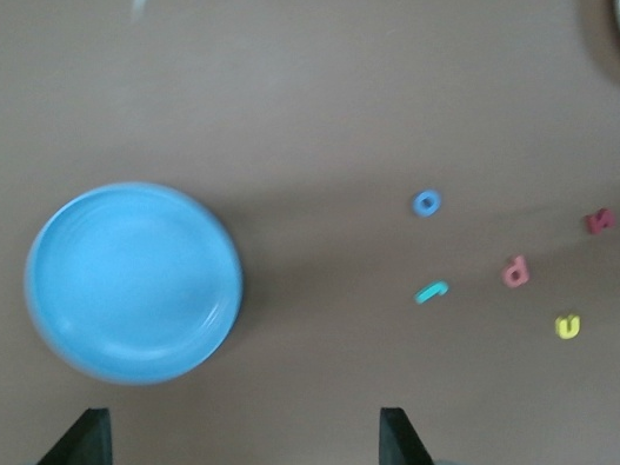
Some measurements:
The three-part move needed to put the fingertips on the blue plate @ (133,281) is 13.1 cm to the left, 0.1 cm up and 28.7 cm forward.
